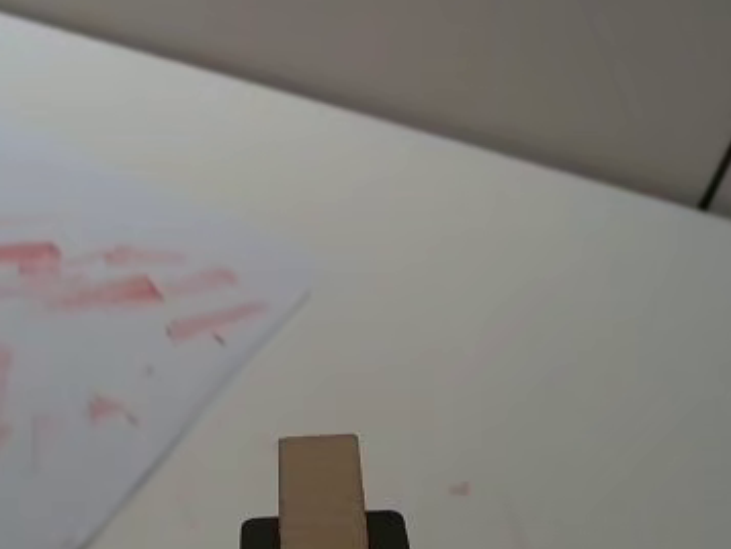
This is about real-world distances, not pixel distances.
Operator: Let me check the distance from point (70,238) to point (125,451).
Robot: about 11.4 cm
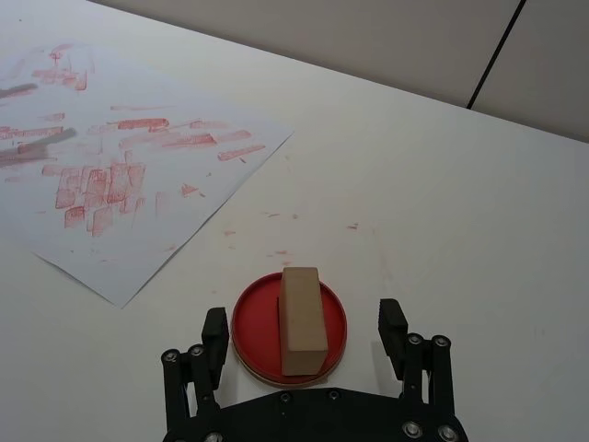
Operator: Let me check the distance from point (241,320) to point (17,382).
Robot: about 12.1 cm
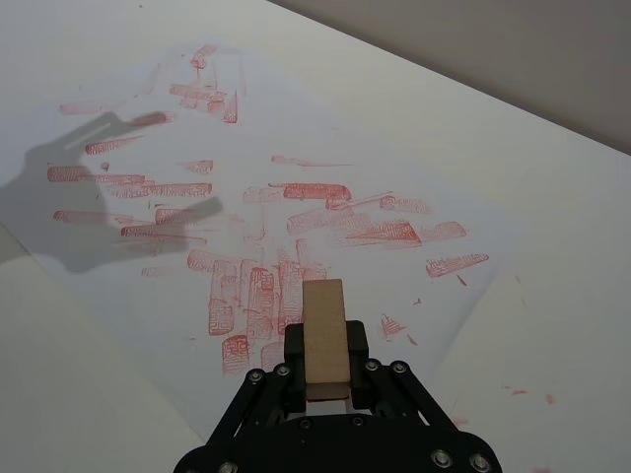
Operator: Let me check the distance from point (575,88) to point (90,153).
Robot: about 36.8 cm
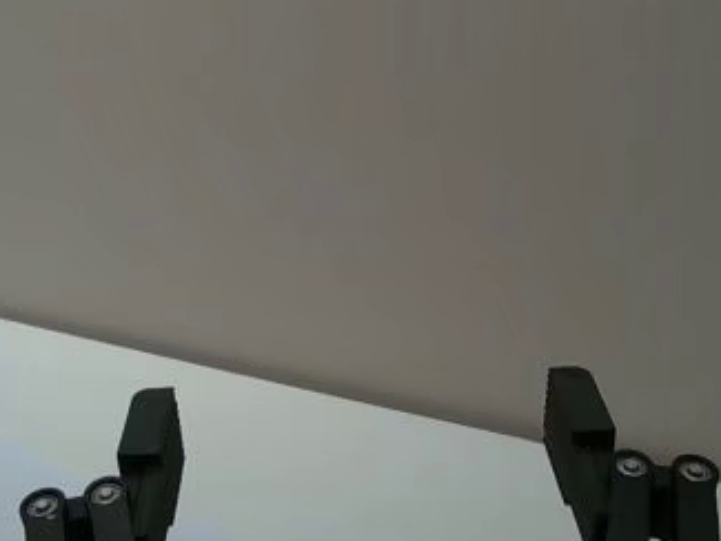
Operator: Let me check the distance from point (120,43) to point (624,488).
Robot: about 41.4 cm
